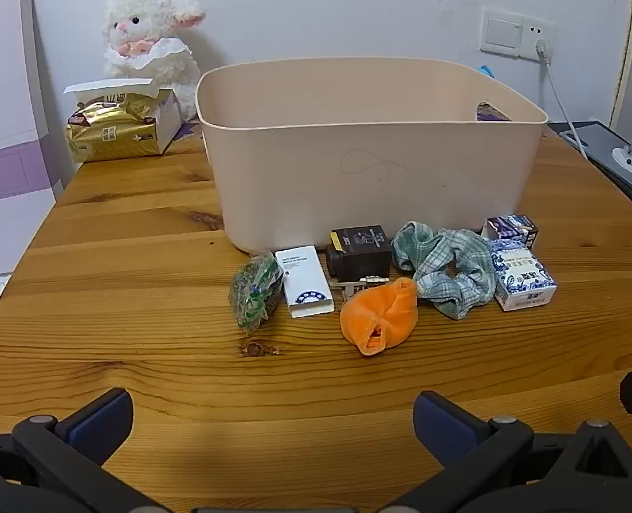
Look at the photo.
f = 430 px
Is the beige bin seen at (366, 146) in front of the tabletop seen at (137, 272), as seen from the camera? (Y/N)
Y
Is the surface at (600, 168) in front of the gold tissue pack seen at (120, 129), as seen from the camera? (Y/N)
N
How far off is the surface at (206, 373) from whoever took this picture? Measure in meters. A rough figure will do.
0.26m
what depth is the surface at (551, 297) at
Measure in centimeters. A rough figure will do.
30cm
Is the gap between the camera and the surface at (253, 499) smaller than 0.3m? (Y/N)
Y
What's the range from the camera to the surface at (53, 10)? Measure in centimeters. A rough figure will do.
53cm
